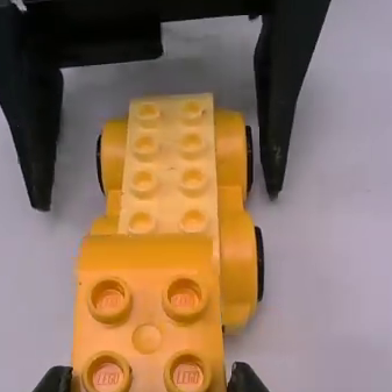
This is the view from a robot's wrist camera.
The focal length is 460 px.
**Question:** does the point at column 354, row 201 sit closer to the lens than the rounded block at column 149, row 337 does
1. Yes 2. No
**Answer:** 2.

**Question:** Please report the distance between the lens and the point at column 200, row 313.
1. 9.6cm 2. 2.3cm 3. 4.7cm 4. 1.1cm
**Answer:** 1.

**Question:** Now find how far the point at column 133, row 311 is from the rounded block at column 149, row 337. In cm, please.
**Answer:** 0.7cm.

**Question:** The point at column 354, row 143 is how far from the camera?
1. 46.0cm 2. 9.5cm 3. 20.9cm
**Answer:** 3.

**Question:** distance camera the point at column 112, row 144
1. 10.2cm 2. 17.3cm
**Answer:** 2.

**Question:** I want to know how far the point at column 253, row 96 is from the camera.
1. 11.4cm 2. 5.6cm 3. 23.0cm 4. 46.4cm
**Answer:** 3.

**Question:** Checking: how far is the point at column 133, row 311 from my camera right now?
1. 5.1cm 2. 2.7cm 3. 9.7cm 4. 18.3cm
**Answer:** 3.

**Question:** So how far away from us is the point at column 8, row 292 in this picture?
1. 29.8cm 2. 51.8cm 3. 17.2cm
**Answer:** 3.

